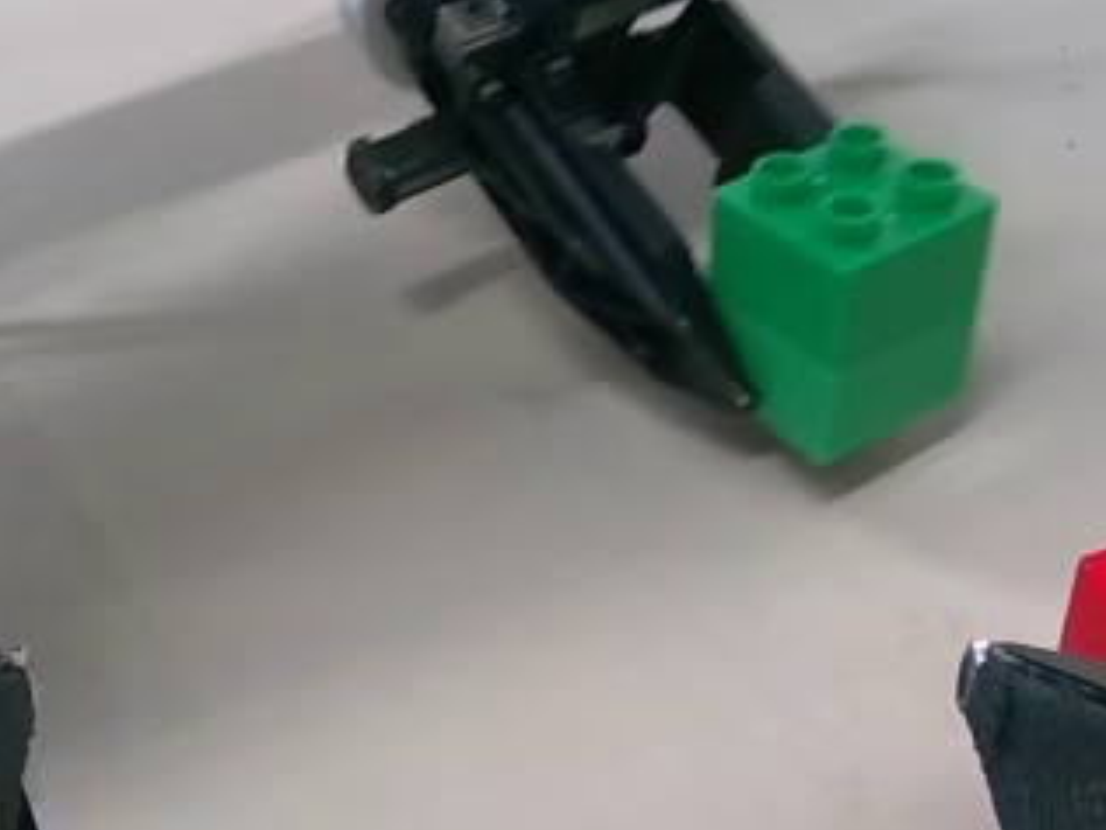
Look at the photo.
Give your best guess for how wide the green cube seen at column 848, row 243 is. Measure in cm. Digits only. 4
